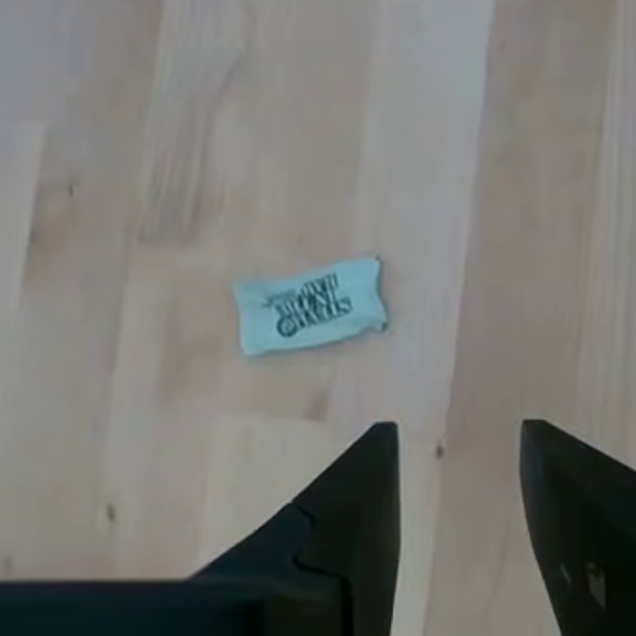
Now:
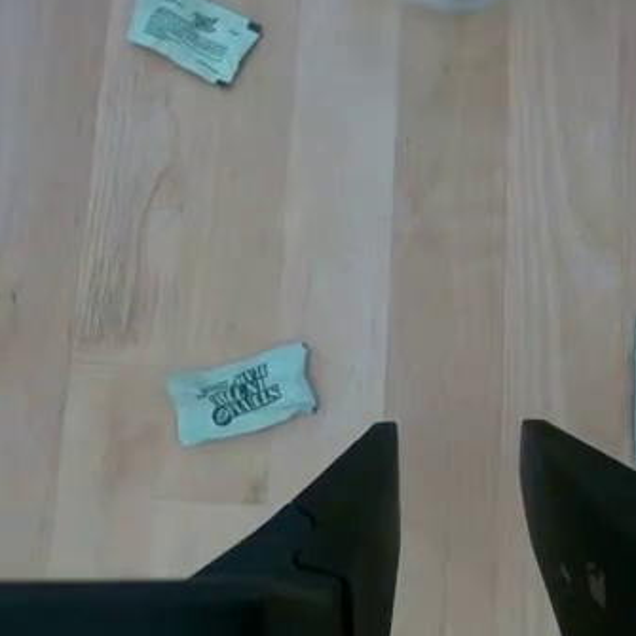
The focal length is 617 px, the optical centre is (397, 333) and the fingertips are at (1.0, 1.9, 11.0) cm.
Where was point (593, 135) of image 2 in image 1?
out of view
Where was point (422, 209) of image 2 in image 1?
[511, 122]
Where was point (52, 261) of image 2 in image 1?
[111, 154]
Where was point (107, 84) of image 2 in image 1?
out of view
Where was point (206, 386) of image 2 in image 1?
[273, 295]
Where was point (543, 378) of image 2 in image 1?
[628, 311]
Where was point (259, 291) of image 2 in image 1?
[332, 199]
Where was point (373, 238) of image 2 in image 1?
[457, 151]
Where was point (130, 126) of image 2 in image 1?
[199, 11]
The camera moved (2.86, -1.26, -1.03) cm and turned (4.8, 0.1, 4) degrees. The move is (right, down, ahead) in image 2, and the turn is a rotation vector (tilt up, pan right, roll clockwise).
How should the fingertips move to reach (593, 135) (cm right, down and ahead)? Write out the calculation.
Same point in image 1: out of view, so can't triangulate
Estimated depth ~ 24.9 cm
Right of the camera = (x - centre x) * depth / focal length = (593 - 397) * 24.9 / 617 = 7.9 cm
Down from the camera = (y - centre y) * depth / focal length = (135 - 333) * 24.9 / 617 = -8.0 cm
Offset = (right, down, depth) - fingertips = (7.9, -8.0, 24.9) - (1.0, 1.9, 11.0) = (6.9, -9.9, 13.9) cm
Would closing now pinch that exact spot? no
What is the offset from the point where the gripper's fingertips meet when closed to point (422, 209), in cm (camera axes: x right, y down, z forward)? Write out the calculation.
Same point in image 1: (511, 122)
Lens distortion: small
With the camera's turn undone = (511, 122) rotated by (-4.8, -0.1, -4) degrees = (494, 171)
Disparity in x = 494 - 422 = 72 px
Pixels from centre = 494 - 397 = 97 px
Depth = (focal length * move right - pixels from centre * move ahead) / disparity = (617 * 2.86 - 97 * (-1.03)) / 72 = (1764.62 - (-99.91)) / 72 = 1864.53 / 72 = 25.9 cm
Right of the camera = (x - centre x) * depth / focal length = (422 - 397) * 25.9 / 617 = 1.0 cm
Down from the camera = (y - centre y) * depth / focal length = (209 - 333) * 25.9 / 617 = -5.2 cm
Offset = (right, down, depth) - fingertips = (1.0, -5.2, 25.9) - (1.0, 1.9, 11.0) = (0.0, -7.1, 14.9) cm
Would closing now pinch that exact spot? no
